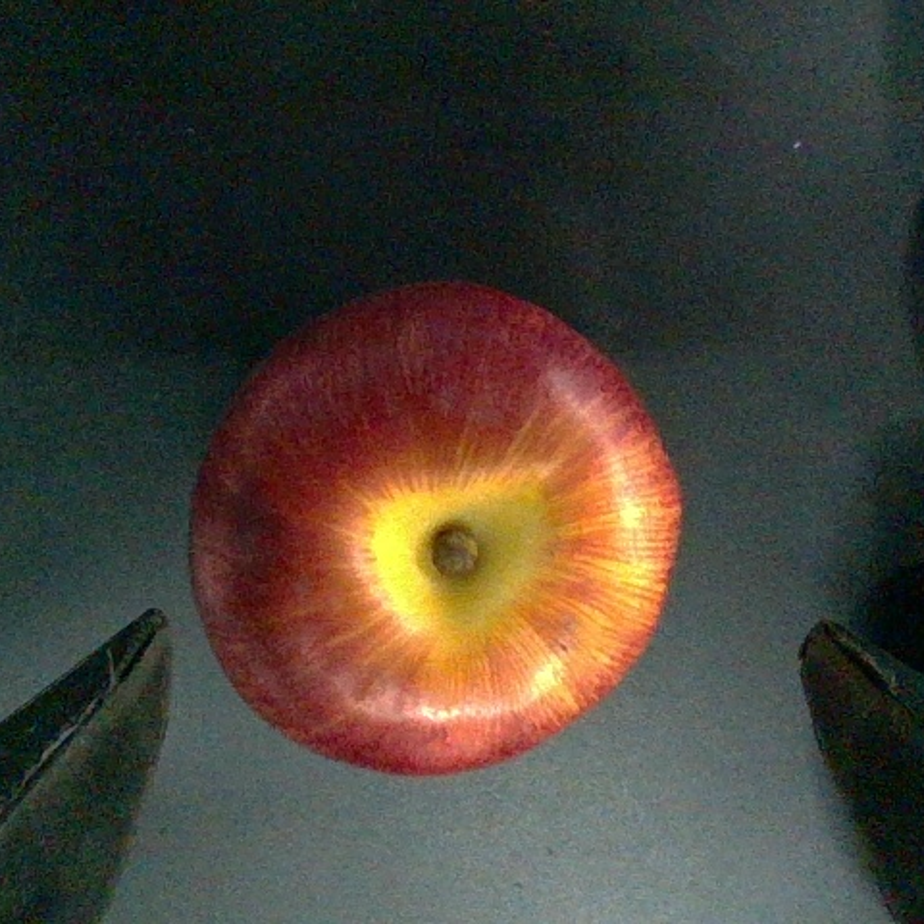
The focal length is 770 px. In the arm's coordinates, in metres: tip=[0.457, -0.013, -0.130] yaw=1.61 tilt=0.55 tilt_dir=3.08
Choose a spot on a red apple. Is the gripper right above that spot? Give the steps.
Red apple: pixel (437, 530)
Where the gripper would land: (484, 643)
Error right in the image ≈ -0.006 m
Error up in the image ≈ 0.014 m
Image right, in the arm's axes = (cos(yaw), sin(yaw)) = (cos(1.61), sin(1.61)) = (-0.039, 0.999)
Image up, in the arm's axes = (-sin(yaw), cos(yaw)) = (-0.999, -0.039)
Move = error right × image right + error up × image up = -0.006 × (-0.039, 0.999) + 0.014 × (-0.999, -0.039) = (-0.014, -0.007) m
Target = tip + move = (0.457, -0.013) + (-0.014, -0.007) = (0.443, -0.020) m
Length of the move = √((-0.014)² + (-0.007)²) = 0.016 m
Lined up (within 0.02 m)? 0.016 < 0.02, so yes
